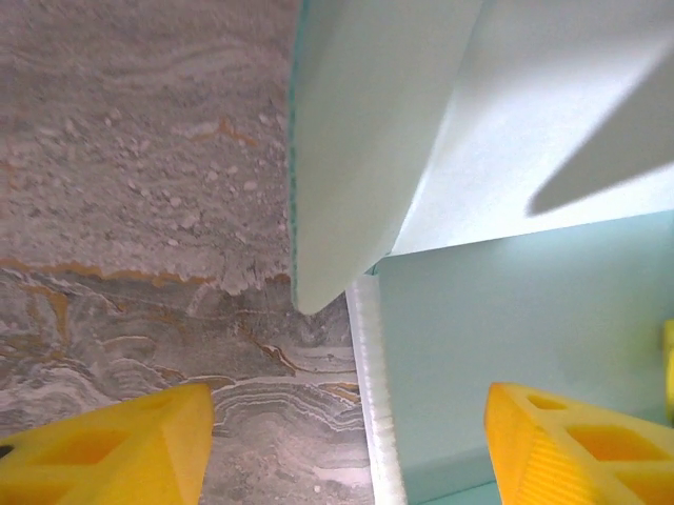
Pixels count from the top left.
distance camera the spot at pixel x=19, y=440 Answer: 6.7 centimetres.
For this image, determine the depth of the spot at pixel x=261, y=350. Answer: 14.4 centimetres.
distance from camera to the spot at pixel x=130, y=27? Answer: 12.8 centimetres.
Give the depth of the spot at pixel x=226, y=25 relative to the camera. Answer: 13.3 centimetres.
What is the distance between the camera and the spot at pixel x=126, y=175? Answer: 13.1 centimetres.
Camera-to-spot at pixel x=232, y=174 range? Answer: 13.7 centimetres.
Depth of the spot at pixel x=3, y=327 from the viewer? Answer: 12.7 centimetres.
